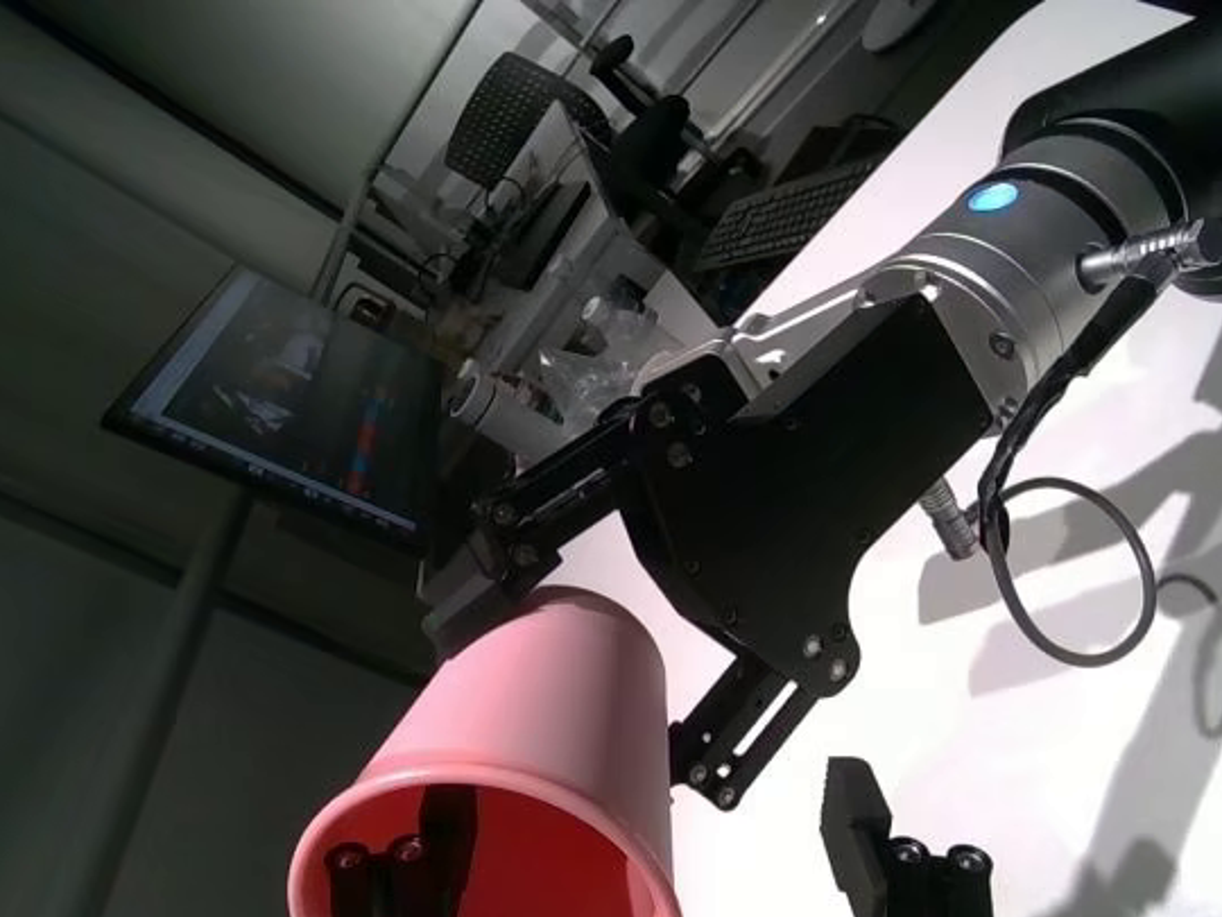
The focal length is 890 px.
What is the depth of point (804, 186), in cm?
118.9
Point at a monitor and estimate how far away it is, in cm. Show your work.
Position in the image: (272, 390)
Opposite edges: (167, 344), (435, 460)
Size in the image = √((435 - 167)² + (460 - 344)²) = 292 px
Actual size ≈ 36.5 cm
Distance = focal length · actual size / size in the image = 890 · 36.5 / 292 = 111.2 cm
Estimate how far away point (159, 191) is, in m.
2.492
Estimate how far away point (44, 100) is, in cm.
239.3
